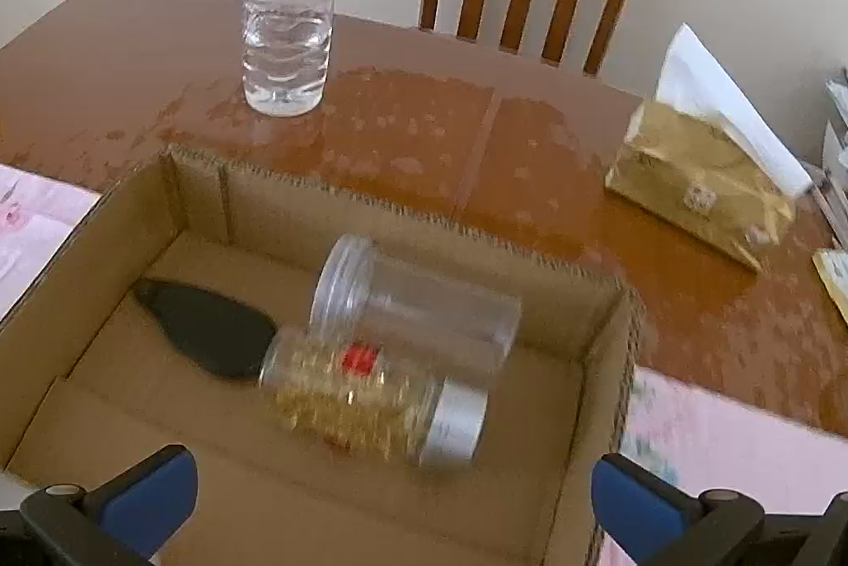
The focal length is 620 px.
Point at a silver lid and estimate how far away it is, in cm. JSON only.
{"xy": [460, 407], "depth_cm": 24.1}
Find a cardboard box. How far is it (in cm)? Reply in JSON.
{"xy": [76, 389], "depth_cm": 26.5}
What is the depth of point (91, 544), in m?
0.07
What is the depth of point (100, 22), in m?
0.50
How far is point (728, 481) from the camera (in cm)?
28.6
